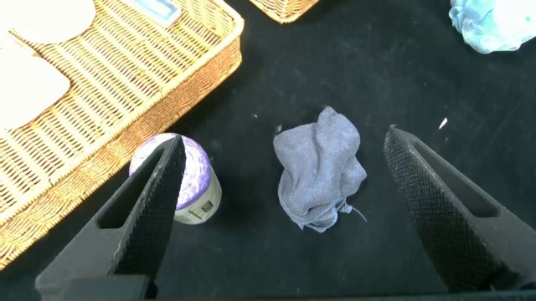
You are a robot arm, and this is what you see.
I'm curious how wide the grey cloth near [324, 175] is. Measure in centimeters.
About 9.5 cm across.
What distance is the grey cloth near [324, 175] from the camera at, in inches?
That's 10.6 in.
